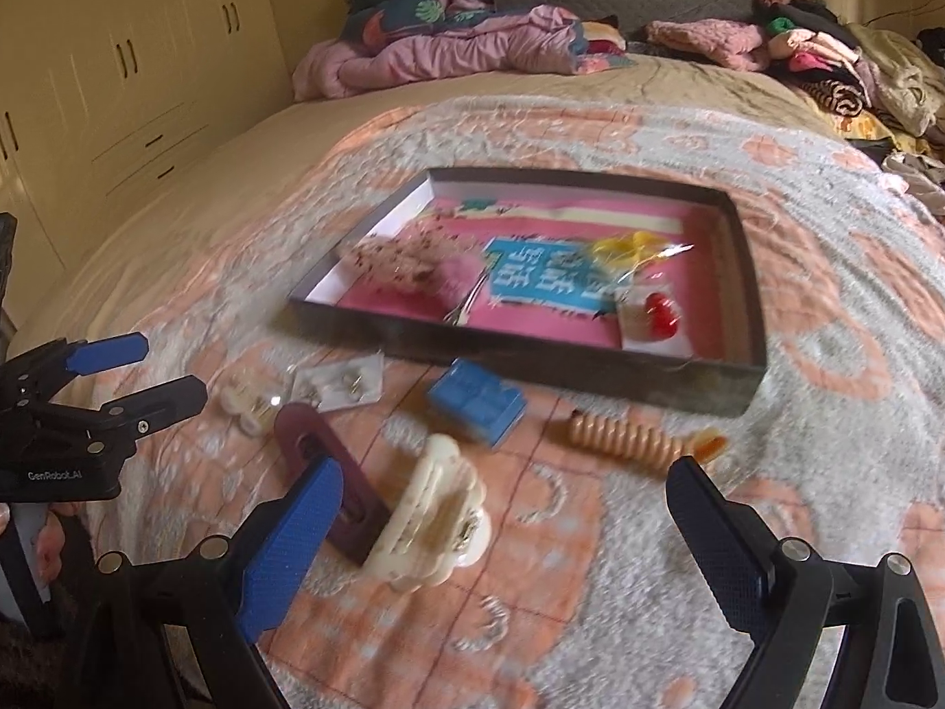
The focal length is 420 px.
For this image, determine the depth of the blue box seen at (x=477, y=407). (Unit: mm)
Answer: I'd say 201 mm.
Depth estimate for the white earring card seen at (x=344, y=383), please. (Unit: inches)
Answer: The depth is 9.4 in.
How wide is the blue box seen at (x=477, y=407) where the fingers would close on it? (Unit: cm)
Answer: I'd say 4.5 cm.
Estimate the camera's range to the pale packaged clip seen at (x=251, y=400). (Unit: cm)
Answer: Approximately 25.1 cm.
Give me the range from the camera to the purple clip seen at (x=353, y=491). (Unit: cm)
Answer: The purple clip seen at (x=353, y=491) sits about 19.1 cm away.
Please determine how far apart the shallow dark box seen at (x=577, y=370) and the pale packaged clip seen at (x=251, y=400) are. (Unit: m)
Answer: 0.215 m
